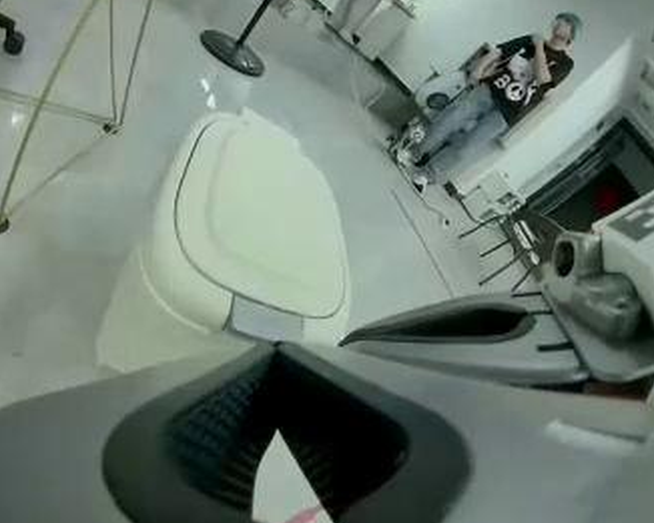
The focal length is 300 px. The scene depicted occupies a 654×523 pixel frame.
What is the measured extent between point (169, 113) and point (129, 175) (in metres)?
0.339

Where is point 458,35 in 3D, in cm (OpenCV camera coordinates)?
(157.2, -241.6, 269.3)

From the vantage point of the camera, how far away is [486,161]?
2701 millimetres

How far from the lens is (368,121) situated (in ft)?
8.036

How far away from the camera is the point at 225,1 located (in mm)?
1344

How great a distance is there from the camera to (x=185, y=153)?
242 mm

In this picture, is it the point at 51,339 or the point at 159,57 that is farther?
the point at 159,57

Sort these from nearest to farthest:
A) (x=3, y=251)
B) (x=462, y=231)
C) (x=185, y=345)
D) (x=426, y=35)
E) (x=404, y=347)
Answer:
1. (x=404, y=347)
2. (x=185, y=345)
3. (x=3, y=251)
4. (x=462, y=231)
5. (x=426, y=35)

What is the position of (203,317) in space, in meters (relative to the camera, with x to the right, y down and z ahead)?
(-0.084, 0.041, 0.200)

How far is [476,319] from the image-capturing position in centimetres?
16.3

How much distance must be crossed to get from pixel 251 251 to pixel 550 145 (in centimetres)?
404.1

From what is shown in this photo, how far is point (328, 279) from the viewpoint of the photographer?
29.6 centimetres

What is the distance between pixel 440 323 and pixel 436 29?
397.6cm

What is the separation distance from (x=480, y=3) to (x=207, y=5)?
301.6 cm

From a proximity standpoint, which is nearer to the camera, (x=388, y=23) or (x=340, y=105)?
(x=340, y=105)

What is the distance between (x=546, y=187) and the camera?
4.768m

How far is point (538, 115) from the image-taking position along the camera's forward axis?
2.341 m

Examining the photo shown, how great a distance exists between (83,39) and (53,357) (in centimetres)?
105.3

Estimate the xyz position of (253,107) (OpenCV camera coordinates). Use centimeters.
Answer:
(-32.0, -69.3, 120.8)

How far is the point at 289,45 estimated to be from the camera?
71.47 inches

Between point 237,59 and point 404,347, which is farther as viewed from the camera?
point 237,59

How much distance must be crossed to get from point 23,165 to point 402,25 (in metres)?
3.875

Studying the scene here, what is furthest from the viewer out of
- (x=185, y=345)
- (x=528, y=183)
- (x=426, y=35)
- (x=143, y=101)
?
(x=528, y=183)
